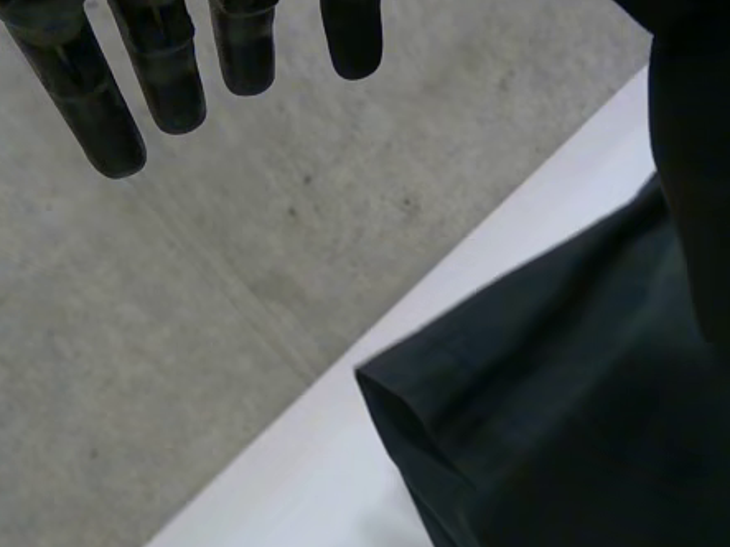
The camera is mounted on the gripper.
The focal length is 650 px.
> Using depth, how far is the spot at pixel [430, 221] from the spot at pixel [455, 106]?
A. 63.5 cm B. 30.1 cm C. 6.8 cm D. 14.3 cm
D
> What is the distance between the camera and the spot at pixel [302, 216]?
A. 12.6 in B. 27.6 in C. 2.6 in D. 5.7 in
B
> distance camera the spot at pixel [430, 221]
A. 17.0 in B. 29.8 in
B
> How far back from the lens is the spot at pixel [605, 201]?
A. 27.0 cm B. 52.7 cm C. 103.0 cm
B
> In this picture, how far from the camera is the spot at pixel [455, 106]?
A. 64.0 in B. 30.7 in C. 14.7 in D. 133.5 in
B
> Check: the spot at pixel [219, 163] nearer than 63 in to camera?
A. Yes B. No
A
